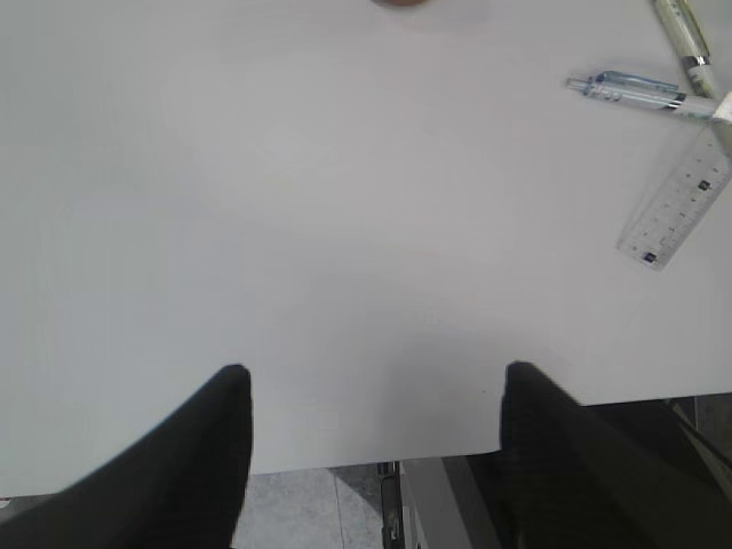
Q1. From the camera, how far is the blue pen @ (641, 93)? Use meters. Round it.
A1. Roughly 0.33 meters from the viewpoint.

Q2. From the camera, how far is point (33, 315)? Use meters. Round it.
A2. Roughly 0.35 meters from the viewpoint.

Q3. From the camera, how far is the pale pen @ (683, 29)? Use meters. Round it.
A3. Roughly 0.33 meters from the viewpoint.

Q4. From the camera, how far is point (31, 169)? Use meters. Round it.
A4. Roughly 0.34 meters from the viewpoint.

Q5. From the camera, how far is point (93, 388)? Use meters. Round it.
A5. Roughly 0.35 meters from the viewpoint.

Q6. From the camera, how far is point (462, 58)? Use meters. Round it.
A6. Roughly 0.33 meters from the viewpoint.

